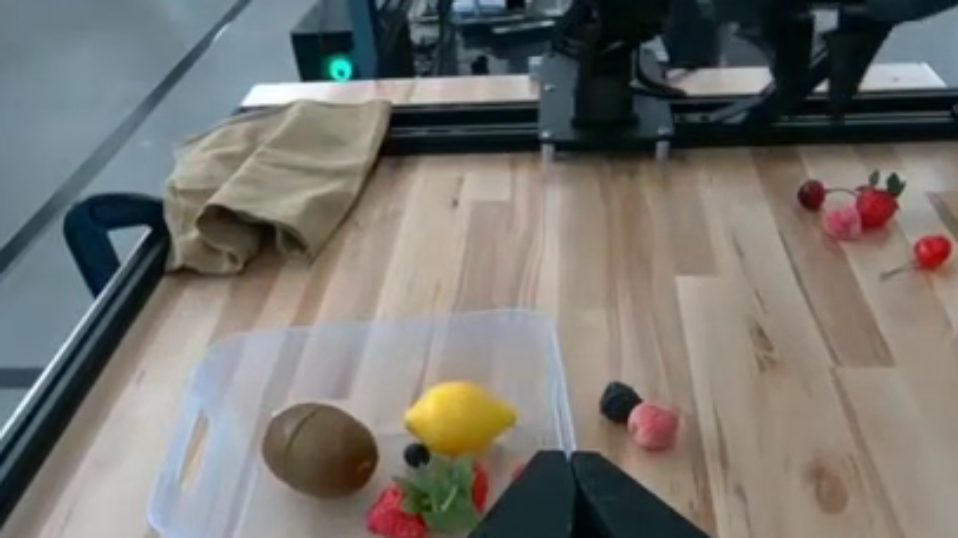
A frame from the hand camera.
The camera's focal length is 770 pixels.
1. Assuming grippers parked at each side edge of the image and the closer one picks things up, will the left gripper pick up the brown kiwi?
Yes
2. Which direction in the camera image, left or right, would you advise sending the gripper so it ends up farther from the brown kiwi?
Right
